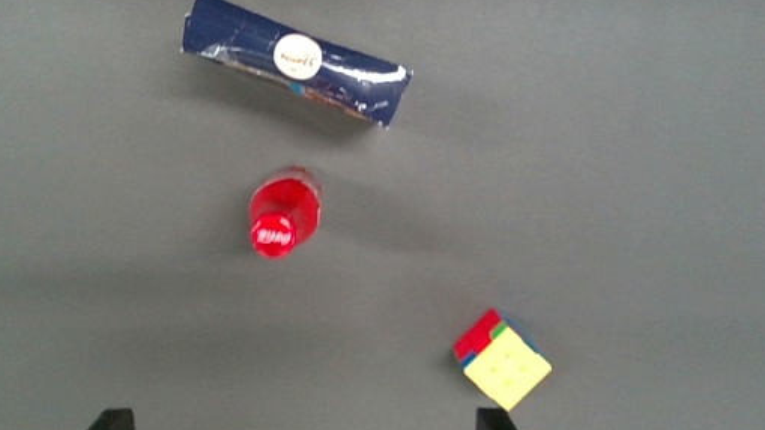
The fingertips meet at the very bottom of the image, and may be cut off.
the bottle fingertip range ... 237 millimetres
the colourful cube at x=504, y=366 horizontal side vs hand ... right
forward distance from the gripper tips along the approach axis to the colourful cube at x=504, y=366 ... 342 millimetres
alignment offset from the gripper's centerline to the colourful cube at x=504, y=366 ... right: 156 millimetres and down: 120 millimetres
